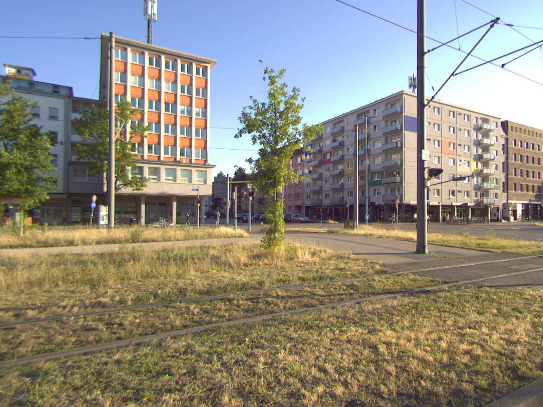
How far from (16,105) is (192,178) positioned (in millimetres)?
20093

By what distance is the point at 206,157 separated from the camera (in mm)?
48302

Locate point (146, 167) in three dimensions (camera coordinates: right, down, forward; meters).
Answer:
(-16.28, -4.58, 44.56)

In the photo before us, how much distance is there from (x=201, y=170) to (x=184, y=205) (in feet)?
27.5

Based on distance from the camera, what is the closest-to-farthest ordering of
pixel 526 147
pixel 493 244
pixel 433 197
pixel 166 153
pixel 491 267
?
pixel 491 267
pixel 493 244
pixel 166 153
pixel 433 197
pixel 526 147

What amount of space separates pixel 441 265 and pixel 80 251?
11306mm

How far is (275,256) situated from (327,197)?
2492 inches

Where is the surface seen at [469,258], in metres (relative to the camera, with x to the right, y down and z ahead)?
(6.19, 1.66, 10.14)

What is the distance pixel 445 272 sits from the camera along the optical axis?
775 centimetres

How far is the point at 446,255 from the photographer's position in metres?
10.6

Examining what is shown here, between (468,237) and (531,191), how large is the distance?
255 feet

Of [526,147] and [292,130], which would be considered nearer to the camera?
[292,130]

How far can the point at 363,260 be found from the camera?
947 centimetres

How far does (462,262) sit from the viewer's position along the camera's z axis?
31.4 ft

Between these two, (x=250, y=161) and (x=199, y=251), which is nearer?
(x=250, y=161)

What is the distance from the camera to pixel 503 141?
6878 cm

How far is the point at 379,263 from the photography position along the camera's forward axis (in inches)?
359

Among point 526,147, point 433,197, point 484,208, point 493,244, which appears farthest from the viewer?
point 526,147

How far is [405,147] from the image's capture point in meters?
54.5

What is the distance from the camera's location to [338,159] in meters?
68.7

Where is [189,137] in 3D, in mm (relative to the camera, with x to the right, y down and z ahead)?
(-11381, -8808, 47360)

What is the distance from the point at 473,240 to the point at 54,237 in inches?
719

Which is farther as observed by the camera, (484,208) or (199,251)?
(484,208)
